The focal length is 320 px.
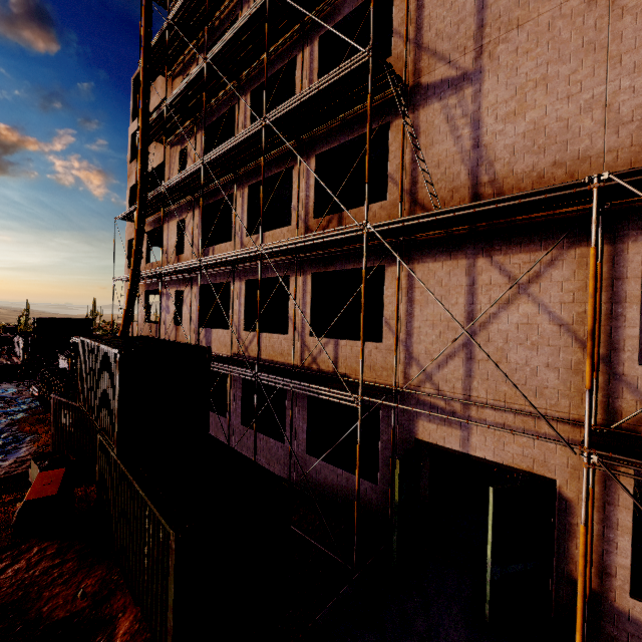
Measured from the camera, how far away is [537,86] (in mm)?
6582

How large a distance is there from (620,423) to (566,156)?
5.02 m

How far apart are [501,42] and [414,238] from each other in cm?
445

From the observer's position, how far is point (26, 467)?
12.5 m

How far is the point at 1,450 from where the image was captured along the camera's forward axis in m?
14.2

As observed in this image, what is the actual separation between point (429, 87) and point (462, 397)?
25.5 ft

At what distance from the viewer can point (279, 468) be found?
39.2ft

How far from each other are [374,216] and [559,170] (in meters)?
4.29

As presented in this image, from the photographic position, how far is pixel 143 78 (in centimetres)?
1581

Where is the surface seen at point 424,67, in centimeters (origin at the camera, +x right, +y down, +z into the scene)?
(267, -652, 827)

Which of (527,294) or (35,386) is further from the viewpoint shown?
(35,386)

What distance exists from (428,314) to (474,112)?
15.6 ft

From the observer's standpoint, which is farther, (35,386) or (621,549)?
(35,386)

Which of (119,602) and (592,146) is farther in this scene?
(119,602)

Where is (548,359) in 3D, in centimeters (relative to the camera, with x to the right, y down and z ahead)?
(452, 77, 638)

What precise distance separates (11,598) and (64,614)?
1.45 metres

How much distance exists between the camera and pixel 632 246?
5.58m

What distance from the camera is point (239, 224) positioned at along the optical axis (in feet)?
46.1

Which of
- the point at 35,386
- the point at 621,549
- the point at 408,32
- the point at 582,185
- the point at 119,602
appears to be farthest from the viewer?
the point at 35,386

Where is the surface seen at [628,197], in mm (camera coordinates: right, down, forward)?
(5073, -2044, 5297)

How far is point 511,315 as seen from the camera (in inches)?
269

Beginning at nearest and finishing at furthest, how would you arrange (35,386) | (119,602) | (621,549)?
(621,549), (119,602), (35,386)

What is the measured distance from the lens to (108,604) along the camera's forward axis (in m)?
6.79
